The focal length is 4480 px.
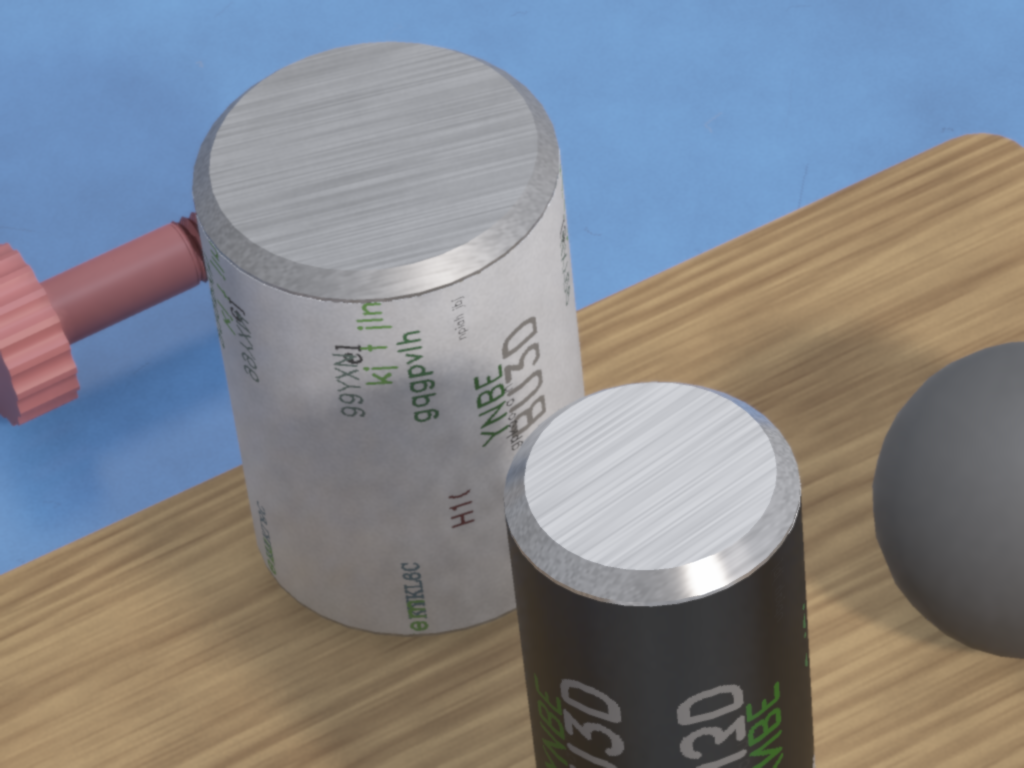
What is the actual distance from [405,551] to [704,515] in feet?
0.487

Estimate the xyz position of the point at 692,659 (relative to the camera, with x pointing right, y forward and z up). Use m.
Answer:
(0.032, 0.794, -0.049)

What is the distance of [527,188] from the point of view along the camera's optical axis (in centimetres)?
88.5

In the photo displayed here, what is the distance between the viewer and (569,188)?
3.418 feet

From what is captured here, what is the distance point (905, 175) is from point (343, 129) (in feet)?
0.604

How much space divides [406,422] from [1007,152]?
0.205 m

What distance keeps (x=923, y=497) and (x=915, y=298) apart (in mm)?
118

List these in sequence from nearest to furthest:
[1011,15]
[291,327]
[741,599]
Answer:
[741,599] < [291,327] < [1011,15]

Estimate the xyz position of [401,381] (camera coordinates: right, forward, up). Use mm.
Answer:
(-22, 889, 1)

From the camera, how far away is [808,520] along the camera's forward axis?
3.166 feet

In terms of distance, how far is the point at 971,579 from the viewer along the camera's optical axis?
0.895 m

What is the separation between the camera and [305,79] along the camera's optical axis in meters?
0.911

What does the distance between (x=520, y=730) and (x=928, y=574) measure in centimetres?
9.4

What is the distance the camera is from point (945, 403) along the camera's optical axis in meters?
0.903

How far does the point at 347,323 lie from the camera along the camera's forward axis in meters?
0.878

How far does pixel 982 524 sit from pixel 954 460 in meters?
0.014

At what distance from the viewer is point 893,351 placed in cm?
99.7

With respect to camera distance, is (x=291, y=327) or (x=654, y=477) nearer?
(x=654, y=477)

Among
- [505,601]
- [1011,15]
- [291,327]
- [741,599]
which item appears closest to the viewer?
[741,599]

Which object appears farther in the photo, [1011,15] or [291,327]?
[1011,15]

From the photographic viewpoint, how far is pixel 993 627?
2.957 ft

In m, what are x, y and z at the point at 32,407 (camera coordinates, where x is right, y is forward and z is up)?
(-0.106, 0.987, -0.005)
